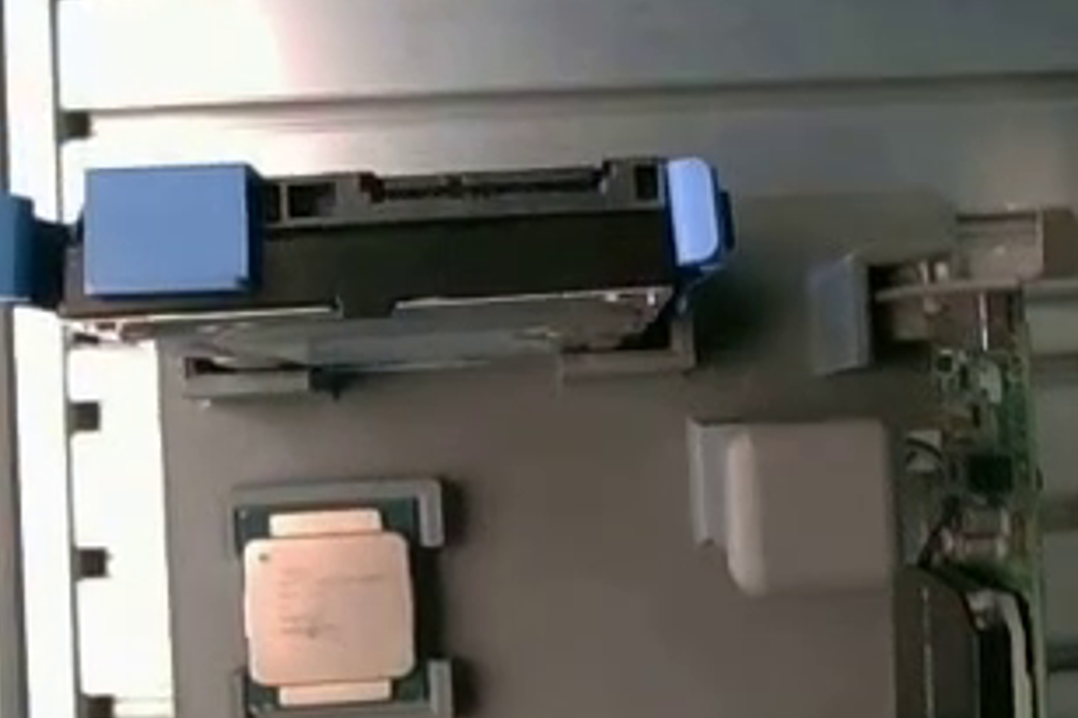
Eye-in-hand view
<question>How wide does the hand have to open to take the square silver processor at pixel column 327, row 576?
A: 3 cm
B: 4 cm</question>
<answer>B</answer>
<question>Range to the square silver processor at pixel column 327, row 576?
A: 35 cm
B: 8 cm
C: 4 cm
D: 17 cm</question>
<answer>A</answer>
